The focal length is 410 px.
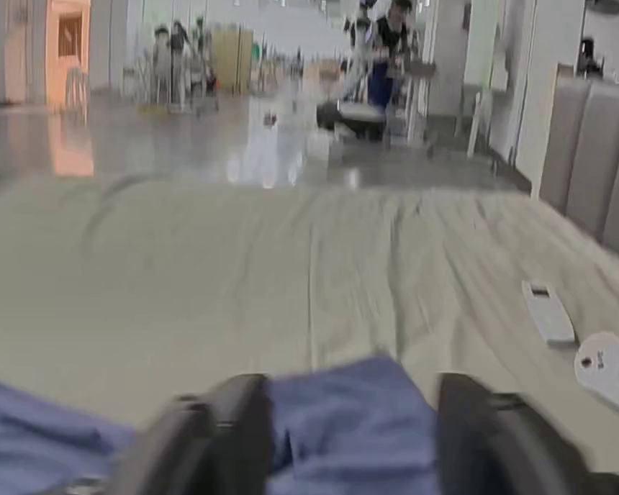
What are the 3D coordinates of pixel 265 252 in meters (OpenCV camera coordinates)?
(-0.072, 0.009, 0.670)

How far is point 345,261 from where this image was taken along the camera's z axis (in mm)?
652

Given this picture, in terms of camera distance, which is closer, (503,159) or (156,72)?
(503,159)

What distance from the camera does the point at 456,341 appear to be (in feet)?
1.546

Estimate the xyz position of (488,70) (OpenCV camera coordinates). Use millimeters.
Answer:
(1625, -1617, 3256)

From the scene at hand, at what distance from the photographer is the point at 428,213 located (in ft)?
2.826

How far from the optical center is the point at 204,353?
0.444 meters

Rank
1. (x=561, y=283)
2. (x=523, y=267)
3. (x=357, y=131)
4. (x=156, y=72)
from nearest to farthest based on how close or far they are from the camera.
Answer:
(x=561, y=283), (x=523, y=267), (x=357, y=131), (x=156, y=72)

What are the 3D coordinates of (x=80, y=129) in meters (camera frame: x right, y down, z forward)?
(-2.770, -1.335, 4.304)

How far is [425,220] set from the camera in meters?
0.824

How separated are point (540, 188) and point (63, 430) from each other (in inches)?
43.54

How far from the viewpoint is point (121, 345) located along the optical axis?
0.439m

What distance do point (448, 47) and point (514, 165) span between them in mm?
2724

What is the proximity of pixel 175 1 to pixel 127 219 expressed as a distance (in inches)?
290.30

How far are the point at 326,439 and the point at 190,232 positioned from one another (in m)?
0.495

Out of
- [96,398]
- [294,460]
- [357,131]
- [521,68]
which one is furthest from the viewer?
[357,131]

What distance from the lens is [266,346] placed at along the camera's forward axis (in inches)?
18.17

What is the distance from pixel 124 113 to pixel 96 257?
17.718 feet

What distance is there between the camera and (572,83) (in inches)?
30.68

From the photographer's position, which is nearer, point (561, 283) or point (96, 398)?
point (96, 398)

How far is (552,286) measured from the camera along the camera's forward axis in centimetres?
57.9

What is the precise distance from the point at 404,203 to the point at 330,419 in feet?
2.148

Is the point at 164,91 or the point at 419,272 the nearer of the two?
the point at 419,272
